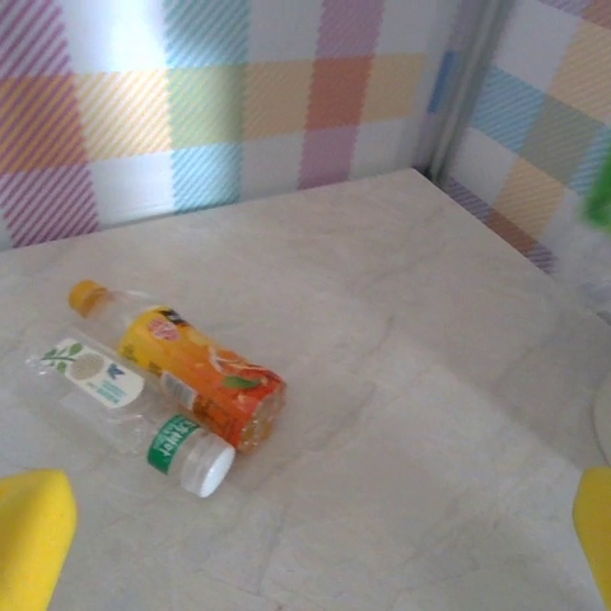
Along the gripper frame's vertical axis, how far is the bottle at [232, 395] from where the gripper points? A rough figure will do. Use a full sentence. For the arm to point straight at the bottle at [232, 395], its up/down shift in the gripper's own frame is 140 millimetres down.
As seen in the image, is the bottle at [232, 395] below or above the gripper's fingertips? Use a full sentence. In the image, the bottle at [232, 395] is above the gripper's fingertips.
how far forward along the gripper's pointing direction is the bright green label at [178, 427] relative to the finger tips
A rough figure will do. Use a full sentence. Depth-wise, along the approach, the bright green label at [178, 427] lies in front of the fingers by 204 millimetres.
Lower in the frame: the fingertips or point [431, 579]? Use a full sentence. In the frame, point [431, 579] appears lower than the fingertips.
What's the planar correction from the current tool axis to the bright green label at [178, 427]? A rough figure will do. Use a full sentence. The alignment correction needed for the bright green label at [178, 427] in the tool frame is 97 millimetres left and 152 millimetres down.
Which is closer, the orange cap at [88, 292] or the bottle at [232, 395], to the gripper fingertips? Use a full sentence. Of the orange cap at [88, 292] and the bottle at [232, 395], the one with less distance to the fingertips is the bottle.
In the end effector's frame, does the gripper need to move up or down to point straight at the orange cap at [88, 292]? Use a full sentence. To aim directly at the orange cap at [88, 292], the end effector must shift, in its own frame, down.
